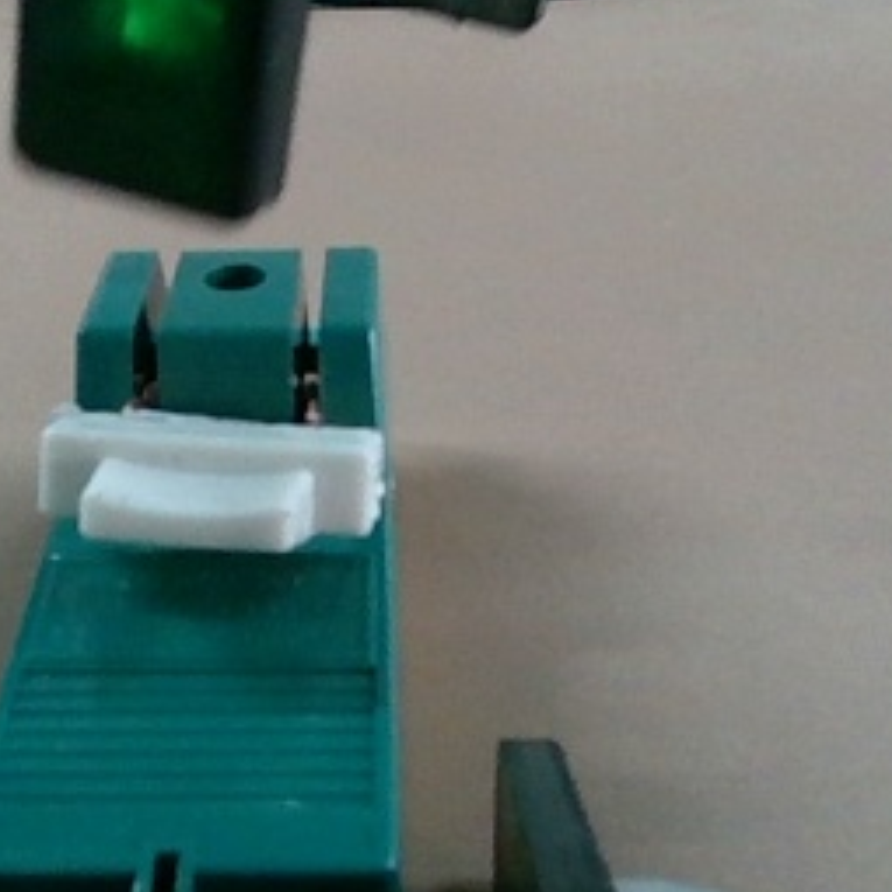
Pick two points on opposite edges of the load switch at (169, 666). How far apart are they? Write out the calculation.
True span ≈ 4.3 cm
Edge pixels: (3, 670), (395, 661)
Apparent span = √((395 − 3)² + (670 − 661)²) = 392 px
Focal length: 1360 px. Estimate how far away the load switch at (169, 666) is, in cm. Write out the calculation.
Distance from the camera = focal length × true span ÷ apparent span = 1360 × 4.3 ÷ 392 = 14.9 cm
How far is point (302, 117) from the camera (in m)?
0.404
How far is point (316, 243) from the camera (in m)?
0.324
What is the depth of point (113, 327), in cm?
18.2
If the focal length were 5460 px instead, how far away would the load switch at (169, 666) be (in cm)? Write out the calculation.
Distance from the camera = focal length × true span ÷ apparent span = 5460 × 4.3 ÷ 392 = 59.9 cm
